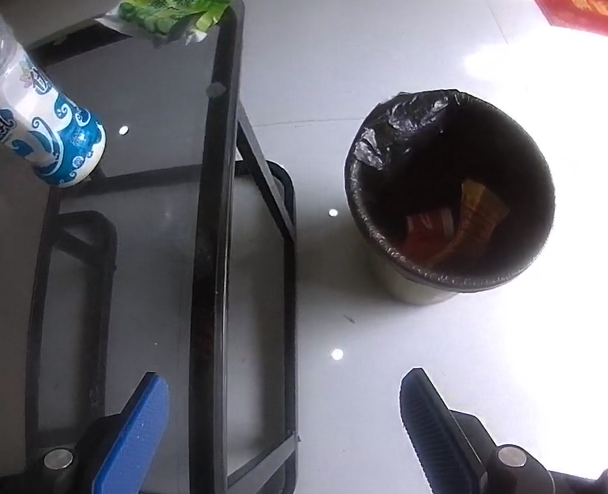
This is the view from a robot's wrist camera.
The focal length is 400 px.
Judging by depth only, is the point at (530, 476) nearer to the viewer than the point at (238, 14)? yes
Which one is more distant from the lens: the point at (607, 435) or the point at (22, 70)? point at (607, 435)
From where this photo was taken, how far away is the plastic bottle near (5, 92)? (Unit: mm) 169
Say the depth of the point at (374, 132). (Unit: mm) 501
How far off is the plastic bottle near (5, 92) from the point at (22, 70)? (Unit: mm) 17
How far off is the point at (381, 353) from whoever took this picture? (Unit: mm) 684
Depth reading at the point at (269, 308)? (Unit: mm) 733
